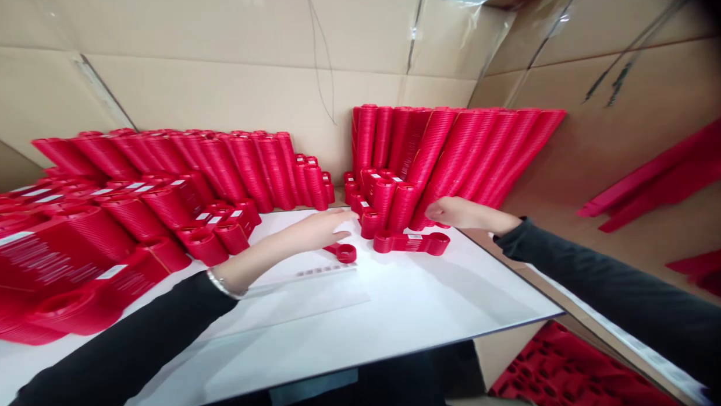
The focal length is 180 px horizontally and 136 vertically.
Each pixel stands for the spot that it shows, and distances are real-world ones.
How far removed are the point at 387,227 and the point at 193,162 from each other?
500 mm

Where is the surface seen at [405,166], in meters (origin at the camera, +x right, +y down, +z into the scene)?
(0.105, -0.114, 0.440)

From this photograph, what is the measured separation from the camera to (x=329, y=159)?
63.4cm

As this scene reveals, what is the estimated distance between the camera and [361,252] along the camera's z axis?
39.2 centimetres

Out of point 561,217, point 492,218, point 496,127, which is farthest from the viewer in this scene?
point 561,217

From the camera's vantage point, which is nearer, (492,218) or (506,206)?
(492,218)

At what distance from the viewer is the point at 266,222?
1.571ft

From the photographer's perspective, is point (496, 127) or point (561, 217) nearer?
point (496, 127)

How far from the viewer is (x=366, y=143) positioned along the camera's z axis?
47.6cm

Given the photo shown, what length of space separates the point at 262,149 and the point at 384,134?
0.30 m

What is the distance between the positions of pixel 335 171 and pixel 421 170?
362 millimetres

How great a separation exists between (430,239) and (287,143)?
428 mm

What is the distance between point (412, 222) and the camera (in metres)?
0.47

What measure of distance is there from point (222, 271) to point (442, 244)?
35.8cm

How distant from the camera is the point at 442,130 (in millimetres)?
330

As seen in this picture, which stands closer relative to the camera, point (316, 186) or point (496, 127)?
point (496, 127)

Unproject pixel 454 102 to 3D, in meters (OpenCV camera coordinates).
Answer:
(0.290, -0.414, 0.577)

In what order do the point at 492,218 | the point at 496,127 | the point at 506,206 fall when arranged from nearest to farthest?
the point at 492,218 → the point at 496,127 → the point at 506,206

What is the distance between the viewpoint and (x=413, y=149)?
1.320 feet

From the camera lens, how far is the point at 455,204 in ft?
0.94

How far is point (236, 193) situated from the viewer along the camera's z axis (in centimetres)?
44.5

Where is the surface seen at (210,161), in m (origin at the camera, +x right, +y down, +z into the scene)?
(-0.340, -0.125, 0.394)

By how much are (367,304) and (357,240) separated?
0.17 metres
